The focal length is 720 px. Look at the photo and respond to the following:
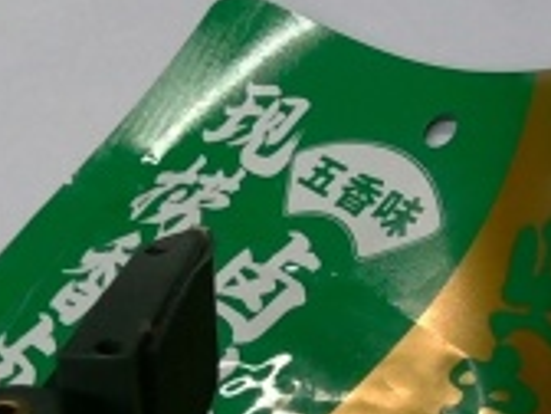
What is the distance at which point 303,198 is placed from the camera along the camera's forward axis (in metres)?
0.143

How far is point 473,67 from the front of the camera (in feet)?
0.514

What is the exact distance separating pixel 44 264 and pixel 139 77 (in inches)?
2.73

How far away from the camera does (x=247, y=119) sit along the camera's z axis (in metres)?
0.166

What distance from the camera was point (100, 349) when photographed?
0.073 m

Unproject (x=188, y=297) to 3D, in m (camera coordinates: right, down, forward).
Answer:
(-0.010, 0.011, 0.086)

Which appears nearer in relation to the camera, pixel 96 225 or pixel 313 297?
pixel 313 297

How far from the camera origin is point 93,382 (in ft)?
0.233

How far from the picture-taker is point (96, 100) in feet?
0.719

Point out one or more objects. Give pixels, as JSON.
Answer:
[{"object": "pouch", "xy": [411, 356]}]

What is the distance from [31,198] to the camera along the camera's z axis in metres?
0.206

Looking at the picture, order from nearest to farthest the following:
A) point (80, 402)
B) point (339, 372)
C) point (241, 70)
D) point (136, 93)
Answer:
point (80, 402), point (339, 372), point (241, 70), point (136, 93)

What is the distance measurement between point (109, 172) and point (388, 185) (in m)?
0.078

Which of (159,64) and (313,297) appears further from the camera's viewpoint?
(159,64)

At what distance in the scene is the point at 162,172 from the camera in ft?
0.560

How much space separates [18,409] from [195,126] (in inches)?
4.41

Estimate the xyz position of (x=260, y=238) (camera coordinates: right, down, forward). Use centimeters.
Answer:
(-0.3, 0.6, 14.2)
